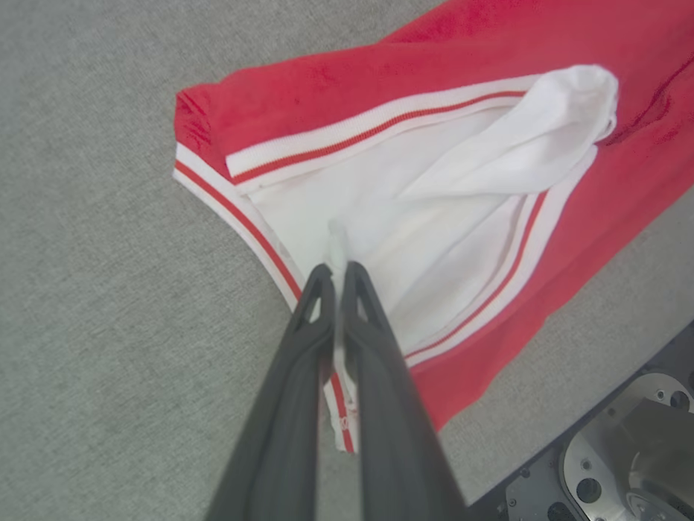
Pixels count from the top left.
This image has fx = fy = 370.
| measured depth of point column 133, row 221 | 17.0 centimetres |
| point column 666, row 19 depth estimate | 18.5 centimetres |
| point column 552, row 13 observed depth | 18.3 centimetres |
| measured depth of point column 336, row 459 | 17.8 centimetres |
| point column 12, row 74 distance from lens | 17.6 centimetres |
| point column 129, row 481 depth estimate | 16.6 centimetres |
| point column 532, row 265 observed depth | 17.1 centimetres |
